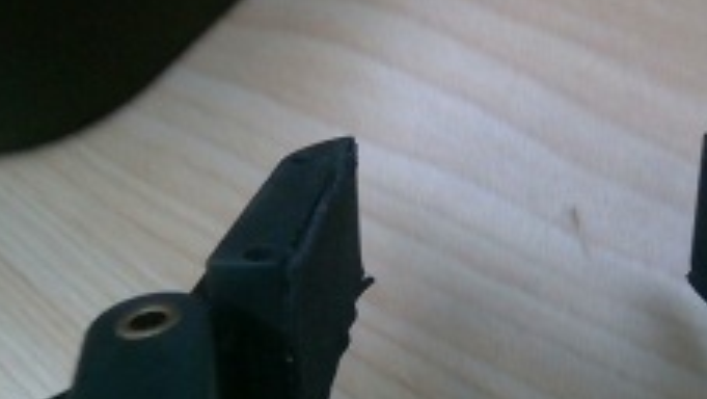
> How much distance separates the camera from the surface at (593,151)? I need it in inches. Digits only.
5.1
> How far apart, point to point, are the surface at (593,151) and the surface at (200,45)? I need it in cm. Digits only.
9.6
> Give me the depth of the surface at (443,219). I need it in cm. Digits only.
13.1
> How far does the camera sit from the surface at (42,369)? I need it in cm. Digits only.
13.7
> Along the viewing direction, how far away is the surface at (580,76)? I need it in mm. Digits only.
138
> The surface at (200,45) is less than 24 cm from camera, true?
Yes
